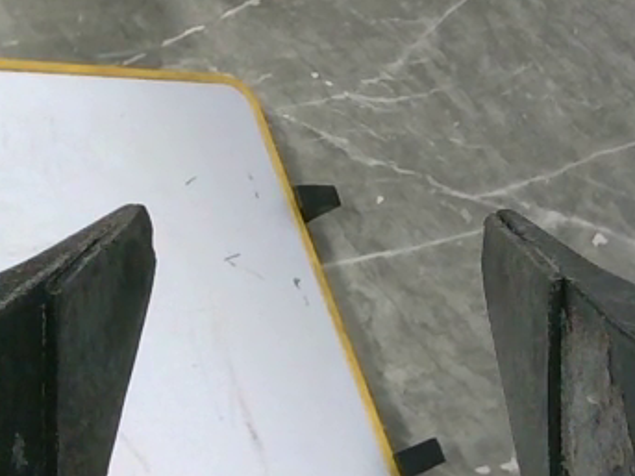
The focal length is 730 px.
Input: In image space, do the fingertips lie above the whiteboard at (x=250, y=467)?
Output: Yes.
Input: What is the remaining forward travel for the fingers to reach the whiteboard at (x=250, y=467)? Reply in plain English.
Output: Counting only the direction the gripper points, the whiteboard at (x=250, y=467) is ahead of the jaw tips by 0.5 centimeters.
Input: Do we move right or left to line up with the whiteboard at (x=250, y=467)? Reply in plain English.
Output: To bring the tool in line with the whiteboard at (x=250, y=467), nudge it left.
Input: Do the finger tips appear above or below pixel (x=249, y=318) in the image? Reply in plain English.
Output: The finger tips appear above pixel (x=249, y=318) in the image.
